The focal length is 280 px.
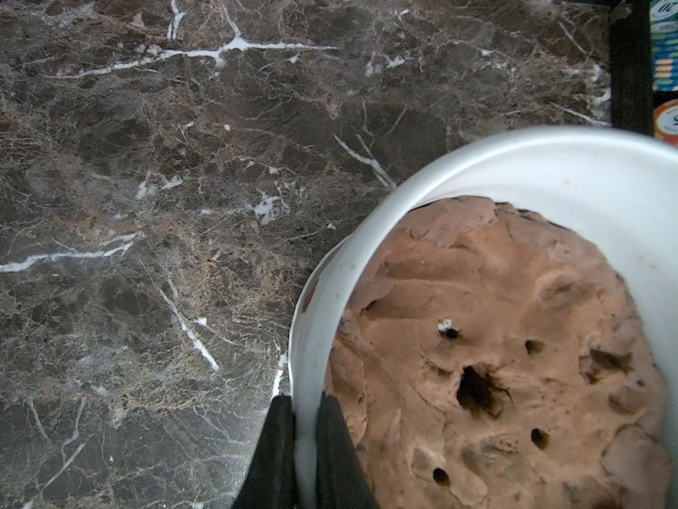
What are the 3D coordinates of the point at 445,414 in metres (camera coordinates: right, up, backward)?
(0.046, -0.066, -0.135)

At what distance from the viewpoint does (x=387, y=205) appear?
94 millimetres

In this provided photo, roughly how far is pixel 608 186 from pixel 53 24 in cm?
45.1

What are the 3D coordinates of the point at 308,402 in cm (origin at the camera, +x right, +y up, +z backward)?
(-0.9, -4.0, -8.3)

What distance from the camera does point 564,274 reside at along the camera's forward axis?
149mm

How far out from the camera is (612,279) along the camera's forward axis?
0.154 metres

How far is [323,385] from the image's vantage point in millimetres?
86

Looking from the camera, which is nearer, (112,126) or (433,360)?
(433,360)

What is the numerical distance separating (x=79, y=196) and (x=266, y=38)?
0.231m

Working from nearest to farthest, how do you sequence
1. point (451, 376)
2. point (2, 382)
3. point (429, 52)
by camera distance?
point (451, 376), point (2, 382), point (429, 52)

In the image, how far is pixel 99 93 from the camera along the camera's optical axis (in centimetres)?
24.7

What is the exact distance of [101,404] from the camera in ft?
0.733

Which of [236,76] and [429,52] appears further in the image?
[429,52]

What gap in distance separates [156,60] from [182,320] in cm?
23.9

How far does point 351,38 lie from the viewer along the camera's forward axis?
0.959 feet

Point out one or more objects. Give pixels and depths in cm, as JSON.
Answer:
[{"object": "brown soil mound", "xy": [500, 353], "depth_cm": 14.1}]

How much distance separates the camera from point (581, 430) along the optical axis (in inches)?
5.49

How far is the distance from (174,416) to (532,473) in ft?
0.807
